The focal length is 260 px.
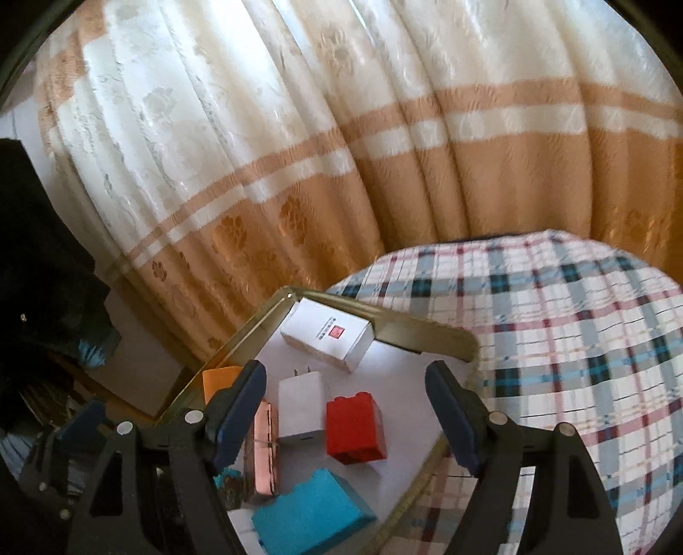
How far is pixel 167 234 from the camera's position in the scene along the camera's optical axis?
0.528 m

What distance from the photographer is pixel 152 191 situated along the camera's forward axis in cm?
46.4

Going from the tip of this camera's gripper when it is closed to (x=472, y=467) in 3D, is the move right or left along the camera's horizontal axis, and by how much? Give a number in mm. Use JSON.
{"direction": "right", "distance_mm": 38}

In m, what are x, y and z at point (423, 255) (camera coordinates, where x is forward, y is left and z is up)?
(0.295, -0.092, 0.045)

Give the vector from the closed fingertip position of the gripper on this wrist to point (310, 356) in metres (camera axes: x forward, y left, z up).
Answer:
(0.102, 0.031, -0.019)

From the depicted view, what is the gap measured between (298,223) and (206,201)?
0.714ft

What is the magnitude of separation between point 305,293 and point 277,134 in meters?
0.299

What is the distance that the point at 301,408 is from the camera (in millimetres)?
177

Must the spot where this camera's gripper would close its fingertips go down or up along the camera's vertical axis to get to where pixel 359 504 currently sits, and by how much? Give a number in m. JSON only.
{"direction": "down", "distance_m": 0.083}

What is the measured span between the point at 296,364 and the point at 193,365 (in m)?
1.188

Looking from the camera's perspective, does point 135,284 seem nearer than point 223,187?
No

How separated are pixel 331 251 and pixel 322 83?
1.000 feet

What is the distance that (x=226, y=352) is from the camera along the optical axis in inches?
8.82

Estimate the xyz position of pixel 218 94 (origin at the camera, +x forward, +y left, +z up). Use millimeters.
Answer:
(266, 185, 292)

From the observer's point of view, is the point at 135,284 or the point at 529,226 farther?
the point at 135,284

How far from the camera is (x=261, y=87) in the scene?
322 mm

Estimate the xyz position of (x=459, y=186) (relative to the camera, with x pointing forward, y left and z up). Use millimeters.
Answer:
(295, -148, 139)

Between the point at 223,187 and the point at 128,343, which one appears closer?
the point at 223,187

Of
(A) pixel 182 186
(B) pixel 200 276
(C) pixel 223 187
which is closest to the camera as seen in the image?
(A) pixel 182 186

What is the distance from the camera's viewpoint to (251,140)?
0.328 metres

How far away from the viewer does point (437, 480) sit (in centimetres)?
13.1

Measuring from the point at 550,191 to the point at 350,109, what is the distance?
0.278 metres

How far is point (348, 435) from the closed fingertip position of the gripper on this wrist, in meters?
0.051

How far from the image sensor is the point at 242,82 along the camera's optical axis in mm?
298

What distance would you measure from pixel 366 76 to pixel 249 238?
1.325ft

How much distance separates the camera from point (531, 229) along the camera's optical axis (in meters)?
0.283

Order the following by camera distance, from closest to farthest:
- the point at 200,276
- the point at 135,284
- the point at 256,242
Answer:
the point at 256,242, the point at 200,276, the point at 135,284
